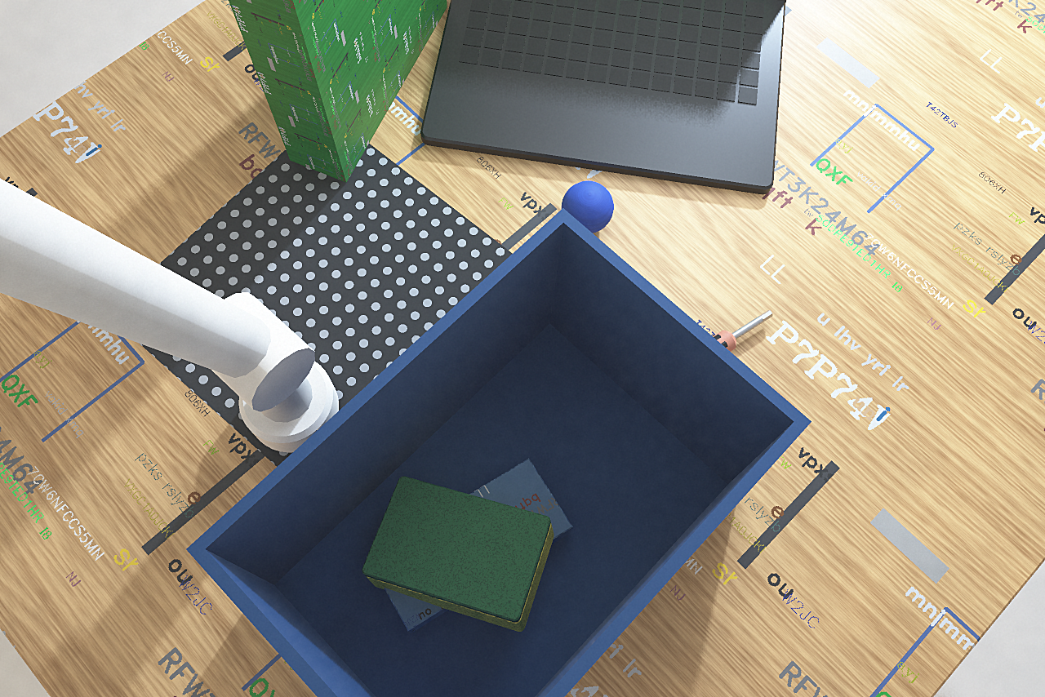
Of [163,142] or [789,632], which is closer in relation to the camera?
[789,632]

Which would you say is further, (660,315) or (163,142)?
(163,142)

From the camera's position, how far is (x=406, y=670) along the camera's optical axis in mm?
644

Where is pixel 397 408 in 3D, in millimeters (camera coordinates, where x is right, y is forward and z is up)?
(-80, 593, -38)

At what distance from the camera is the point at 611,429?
710 millimetres

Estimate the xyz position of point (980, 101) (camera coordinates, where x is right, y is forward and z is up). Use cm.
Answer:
(41.0, 83.0, 22.1)

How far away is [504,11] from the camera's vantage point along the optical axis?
32.94 inches

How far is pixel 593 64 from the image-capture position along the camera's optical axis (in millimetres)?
819

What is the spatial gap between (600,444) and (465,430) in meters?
0.10

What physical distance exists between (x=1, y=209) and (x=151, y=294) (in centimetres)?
10.5

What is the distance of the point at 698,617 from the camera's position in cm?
66.5

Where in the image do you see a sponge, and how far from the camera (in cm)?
(460, 552), 62.1 cm

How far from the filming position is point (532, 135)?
2.599 feet

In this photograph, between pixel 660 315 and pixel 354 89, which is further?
pixel 354 89

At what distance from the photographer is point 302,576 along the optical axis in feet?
2.18

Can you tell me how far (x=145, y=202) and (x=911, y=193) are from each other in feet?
2.13

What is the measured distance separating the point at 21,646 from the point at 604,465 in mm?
432

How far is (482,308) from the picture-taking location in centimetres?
58.1
